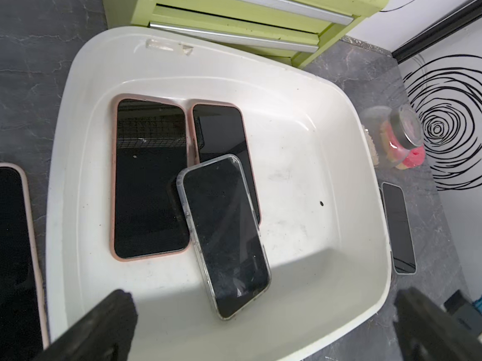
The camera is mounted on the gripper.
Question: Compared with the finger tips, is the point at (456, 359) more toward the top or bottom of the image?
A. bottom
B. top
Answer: A

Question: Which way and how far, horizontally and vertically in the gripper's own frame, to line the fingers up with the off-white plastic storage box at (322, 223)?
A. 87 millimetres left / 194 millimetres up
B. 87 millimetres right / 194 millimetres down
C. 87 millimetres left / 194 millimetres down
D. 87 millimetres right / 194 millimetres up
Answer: B

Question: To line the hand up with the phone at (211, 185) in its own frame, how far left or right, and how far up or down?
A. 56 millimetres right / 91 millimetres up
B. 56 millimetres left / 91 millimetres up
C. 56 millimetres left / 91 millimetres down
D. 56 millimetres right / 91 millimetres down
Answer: C

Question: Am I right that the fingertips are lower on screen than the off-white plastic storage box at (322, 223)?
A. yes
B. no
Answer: A

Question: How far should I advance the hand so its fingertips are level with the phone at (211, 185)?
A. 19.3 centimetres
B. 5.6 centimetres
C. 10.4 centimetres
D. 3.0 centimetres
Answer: A

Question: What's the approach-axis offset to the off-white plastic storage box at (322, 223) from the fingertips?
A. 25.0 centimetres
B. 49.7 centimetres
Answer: A

